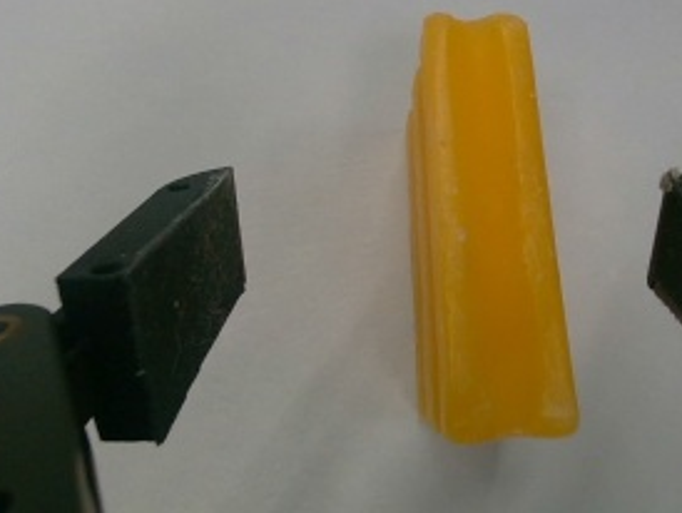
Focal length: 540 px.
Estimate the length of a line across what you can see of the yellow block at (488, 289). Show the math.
True size ≈ 10.6 cm
Endpoints: (466, 23), (501, 437)
Apparent size = √((501 - 466)² + (437 - 23)²) = 415 px
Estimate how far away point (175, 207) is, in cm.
8.6
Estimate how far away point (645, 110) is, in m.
0.220
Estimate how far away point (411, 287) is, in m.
0.192
